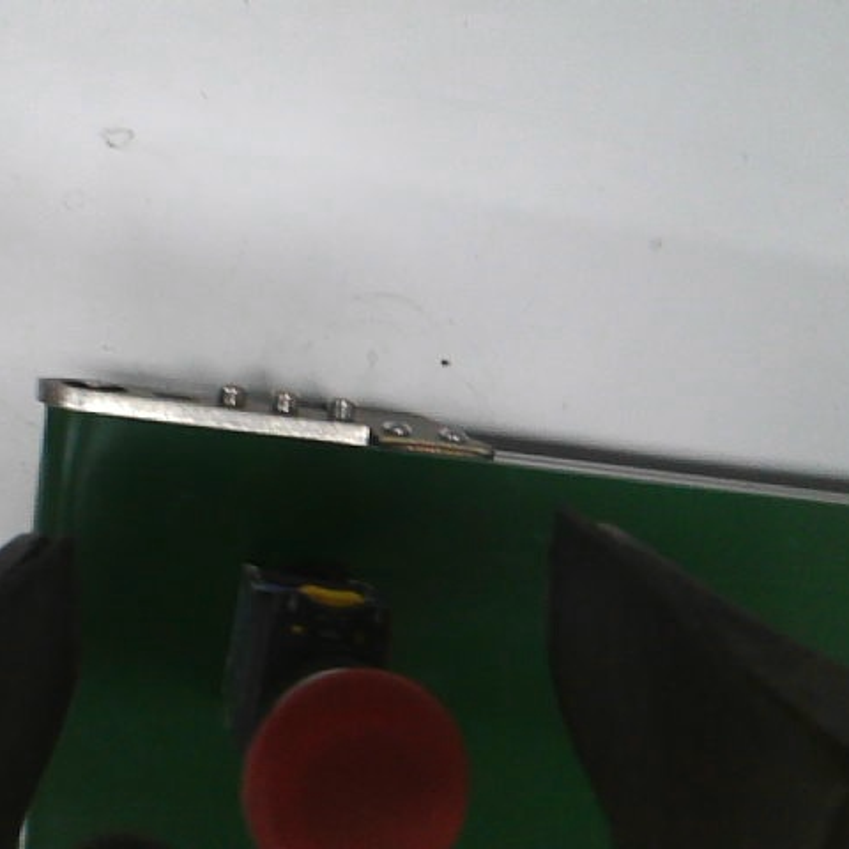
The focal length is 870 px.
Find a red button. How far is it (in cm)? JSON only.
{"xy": [356, 764], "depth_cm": 14.5}
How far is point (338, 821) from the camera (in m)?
0.143
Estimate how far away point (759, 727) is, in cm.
7.4
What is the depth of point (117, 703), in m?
0.211
